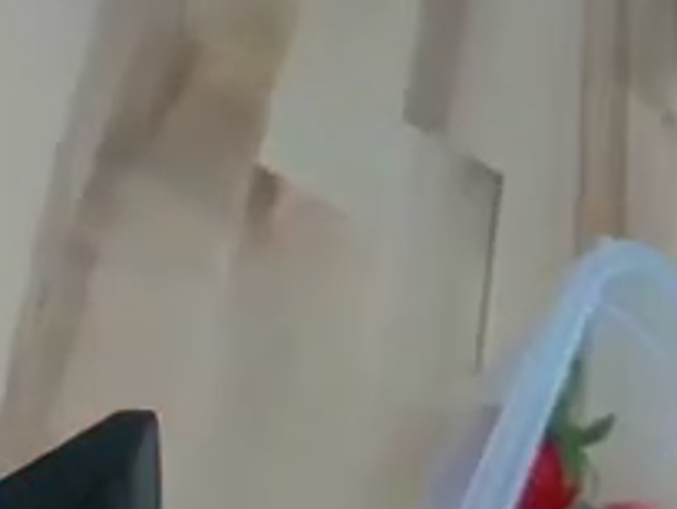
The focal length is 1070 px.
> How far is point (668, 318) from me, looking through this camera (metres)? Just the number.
0.310
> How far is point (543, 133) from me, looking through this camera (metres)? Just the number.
0.402
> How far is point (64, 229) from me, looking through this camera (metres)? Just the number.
0.273
